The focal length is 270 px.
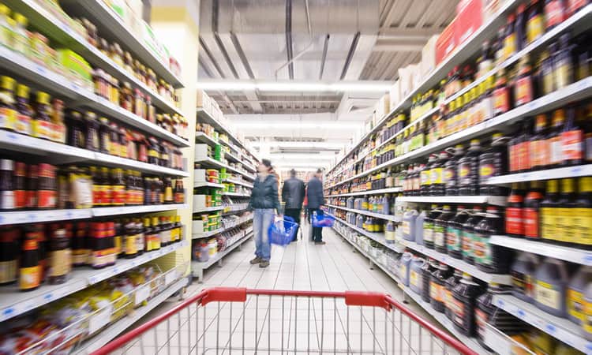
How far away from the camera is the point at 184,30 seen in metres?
3.49

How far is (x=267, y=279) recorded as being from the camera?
12.0ft

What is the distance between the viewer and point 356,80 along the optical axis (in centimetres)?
584

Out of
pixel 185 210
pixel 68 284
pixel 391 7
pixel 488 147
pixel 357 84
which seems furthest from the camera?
pixel 357 84

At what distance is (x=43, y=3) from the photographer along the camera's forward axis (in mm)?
1434

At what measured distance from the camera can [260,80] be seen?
5.76 metres

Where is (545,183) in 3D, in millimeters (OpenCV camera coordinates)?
(1440, 34, 1559)

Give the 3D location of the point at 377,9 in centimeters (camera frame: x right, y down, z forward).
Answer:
(127, -260, 420)

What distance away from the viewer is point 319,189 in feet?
22.4

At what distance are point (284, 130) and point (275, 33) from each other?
5.54 m

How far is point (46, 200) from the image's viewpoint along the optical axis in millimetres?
1432

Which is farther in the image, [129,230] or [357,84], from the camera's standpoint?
[357,84]

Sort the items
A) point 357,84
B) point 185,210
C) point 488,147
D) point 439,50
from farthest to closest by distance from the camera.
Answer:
point 357,84 → point 185,210 → point 439,50 → point 488,147

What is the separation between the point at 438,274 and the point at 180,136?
9.44ft

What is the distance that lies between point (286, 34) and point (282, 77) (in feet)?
7.44

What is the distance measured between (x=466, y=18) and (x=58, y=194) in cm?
306

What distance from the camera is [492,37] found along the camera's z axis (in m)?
1.89

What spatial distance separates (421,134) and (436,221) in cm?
89

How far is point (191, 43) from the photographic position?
3689 mm

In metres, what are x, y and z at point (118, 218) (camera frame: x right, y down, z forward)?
(-1.48, 0.35, 2.26)

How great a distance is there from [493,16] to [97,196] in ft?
9.31

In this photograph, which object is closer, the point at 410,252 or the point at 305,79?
the point at 410,252

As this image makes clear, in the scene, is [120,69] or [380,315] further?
[380,315]
